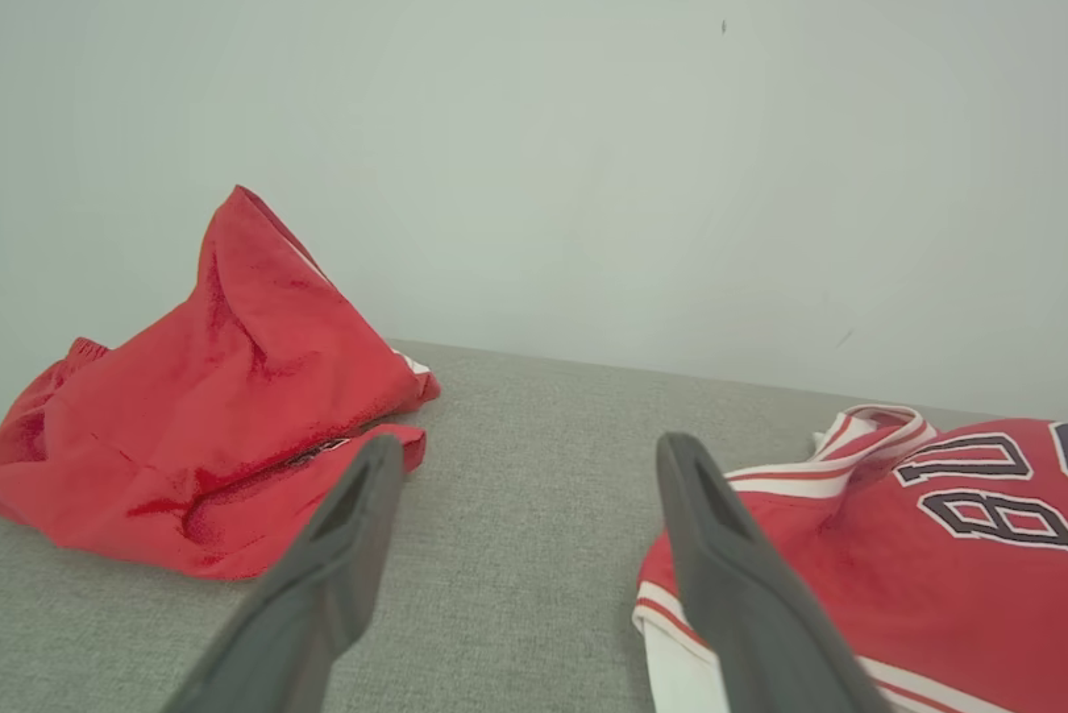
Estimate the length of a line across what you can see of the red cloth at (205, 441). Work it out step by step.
Actual size ≈ 17.4 cm
Edges: (91, 550), (350, 304)
Size in the image = √((350 − 91)² + (550 − 304)²) = 357 px
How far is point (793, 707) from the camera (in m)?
0.066
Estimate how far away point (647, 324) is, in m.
0.641
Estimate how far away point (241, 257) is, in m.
0.329
